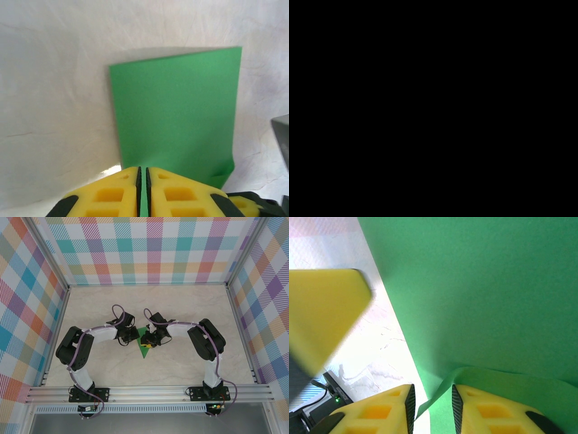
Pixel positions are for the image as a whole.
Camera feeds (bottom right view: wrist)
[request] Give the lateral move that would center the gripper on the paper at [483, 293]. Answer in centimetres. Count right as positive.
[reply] +1.6
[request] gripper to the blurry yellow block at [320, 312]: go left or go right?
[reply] left
